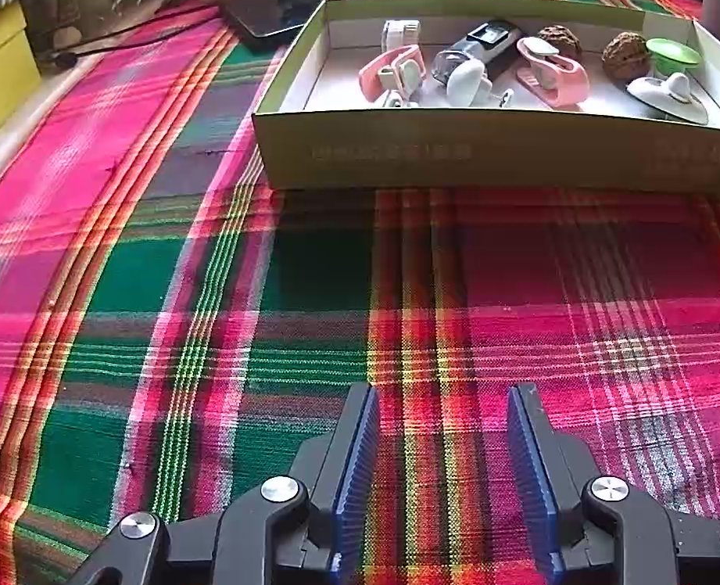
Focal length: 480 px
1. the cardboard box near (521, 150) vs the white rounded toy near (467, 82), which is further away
white rounded toy
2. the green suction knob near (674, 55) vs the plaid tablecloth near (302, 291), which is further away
green suction knob
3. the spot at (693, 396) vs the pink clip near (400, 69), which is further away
pink clip near (400, 69)
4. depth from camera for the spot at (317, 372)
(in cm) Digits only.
14.0
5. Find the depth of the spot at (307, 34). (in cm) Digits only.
22.7
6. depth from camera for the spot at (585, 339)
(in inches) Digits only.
5.3
